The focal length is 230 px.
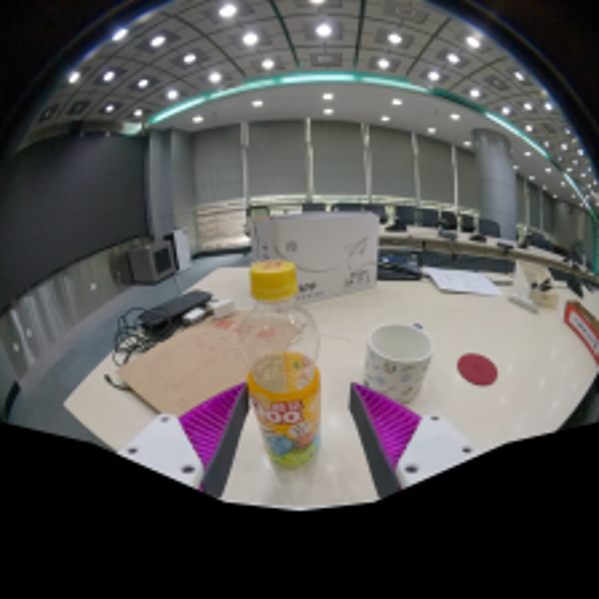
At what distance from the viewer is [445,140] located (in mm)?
4038

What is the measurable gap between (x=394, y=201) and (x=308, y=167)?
2173 millimetres

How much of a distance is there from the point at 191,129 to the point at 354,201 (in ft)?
13.46

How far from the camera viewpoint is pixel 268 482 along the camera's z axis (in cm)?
18.8

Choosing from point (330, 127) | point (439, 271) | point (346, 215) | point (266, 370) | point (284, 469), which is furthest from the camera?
point (330, 127)

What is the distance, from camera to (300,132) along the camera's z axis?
417.9 centimetres

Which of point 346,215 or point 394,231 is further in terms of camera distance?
point 394,231

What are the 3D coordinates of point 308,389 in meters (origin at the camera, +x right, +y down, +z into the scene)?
(0.007, 0.070, 0.171)

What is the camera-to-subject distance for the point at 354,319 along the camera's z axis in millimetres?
513

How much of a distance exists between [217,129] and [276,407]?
5.74m

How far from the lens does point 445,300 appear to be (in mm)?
572

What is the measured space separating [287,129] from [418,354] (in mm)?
5404

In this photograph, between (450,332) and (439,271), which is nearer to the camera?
(450,332)

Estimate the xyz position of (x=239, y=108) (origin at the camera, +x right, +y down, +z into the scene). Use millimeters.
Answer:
(-1112, -3497, 3079)

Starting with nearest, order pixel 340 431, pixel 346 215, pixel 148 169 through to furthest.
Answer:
1. pixel 340 431
2. pixel 346 215
3. pixel 148 169

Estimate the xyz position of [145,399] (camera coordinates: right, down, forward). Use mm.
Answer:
(-229, 150, 266)

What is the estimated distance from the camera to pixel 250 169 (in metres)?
4.46

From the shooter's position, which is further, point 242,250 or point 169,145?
point 242,250

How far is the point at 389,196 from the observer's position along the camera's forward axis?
487.4 cm

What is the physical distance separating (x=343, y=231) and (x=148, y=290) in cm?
363.5

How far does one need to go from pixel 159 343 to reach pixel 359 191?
5.33 metres

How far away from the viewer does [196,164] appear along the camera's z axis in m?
4.26

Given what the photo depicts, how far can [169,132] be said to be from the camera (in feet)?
10.36
